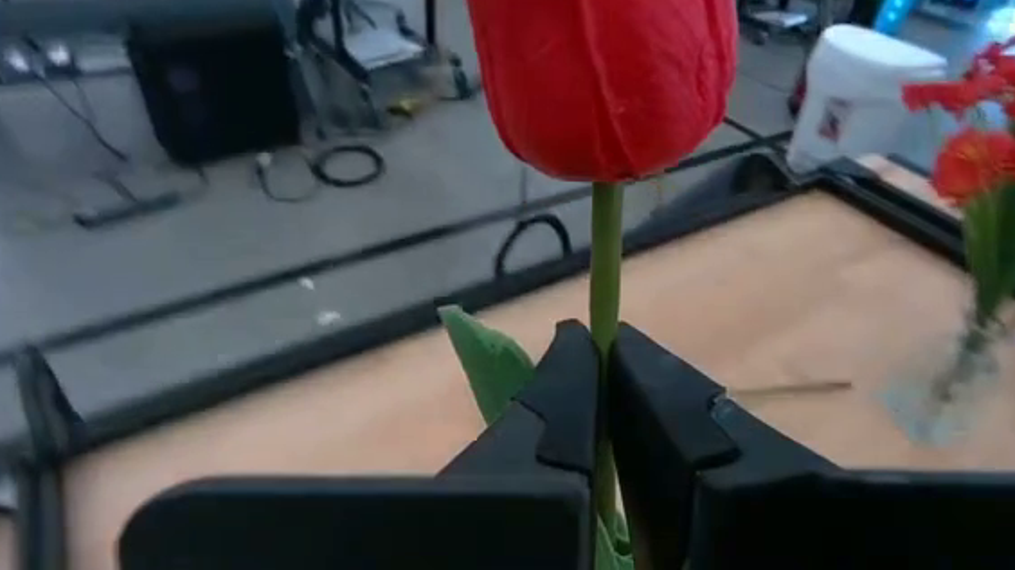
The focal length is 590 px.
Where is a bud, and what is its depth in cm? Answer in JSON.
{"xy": [600, 40], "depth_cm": 8.4}
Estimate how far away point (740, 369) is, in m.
0.532
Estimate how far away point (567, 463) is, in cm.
5.9
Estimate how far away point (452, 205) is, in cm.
225.8
